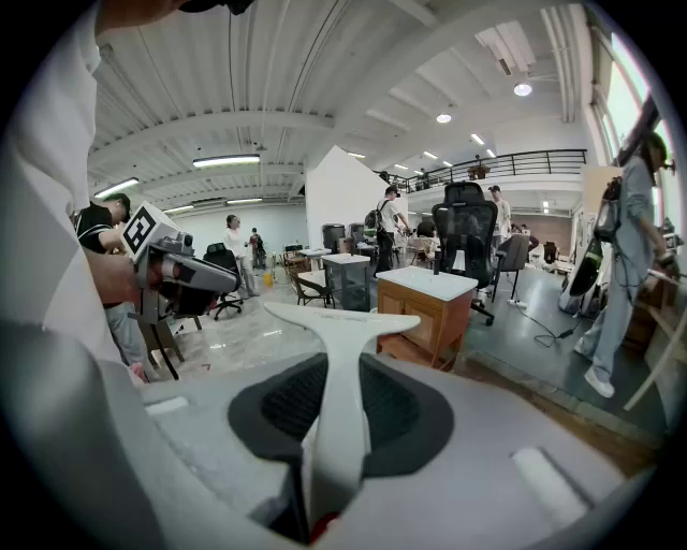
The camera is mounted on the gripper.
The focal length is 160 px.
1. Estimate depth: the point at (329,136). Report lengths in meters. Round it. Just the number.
2.12
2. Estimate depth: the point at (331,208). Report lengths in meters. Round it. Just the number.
3.99
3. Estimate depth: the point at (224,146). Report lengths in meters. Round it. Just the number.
2.04
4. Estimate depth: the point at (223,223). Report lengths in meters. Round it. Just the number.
4.85
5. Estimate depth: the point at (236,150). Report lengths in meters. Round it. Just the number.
2.28
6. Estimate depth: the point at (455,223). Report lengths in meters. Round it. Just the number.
1.09
